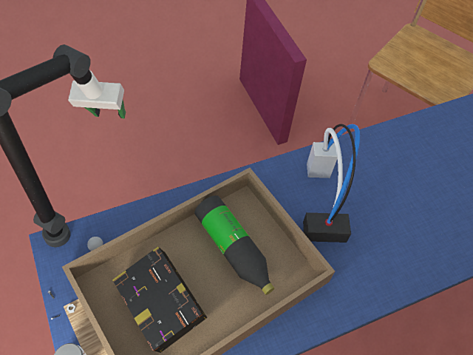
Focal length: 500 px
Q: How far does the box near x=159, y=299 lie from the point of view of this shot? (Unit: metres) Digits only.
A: 1.26
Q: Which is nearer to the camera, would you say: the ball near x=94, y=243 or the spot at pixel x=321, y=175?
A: ball near x=94, y=243
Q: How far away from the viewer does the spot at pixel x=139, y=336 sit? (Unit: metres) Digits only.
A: 1.28
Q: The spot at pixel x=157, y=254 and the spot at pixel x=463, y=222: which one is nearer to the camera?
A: spot at pixel x=157, y=254
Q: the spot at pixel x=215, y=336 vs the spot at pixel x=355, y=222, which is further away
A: spot at pixel x=355, y=222
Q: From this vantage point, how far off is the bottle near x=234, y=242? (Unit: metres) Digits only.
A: 1.35
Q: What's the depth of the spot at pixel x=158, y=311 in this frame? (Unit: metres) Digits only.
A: 1.25
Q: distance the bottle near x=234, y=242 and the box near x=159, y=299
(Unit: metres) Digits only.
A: 0.25
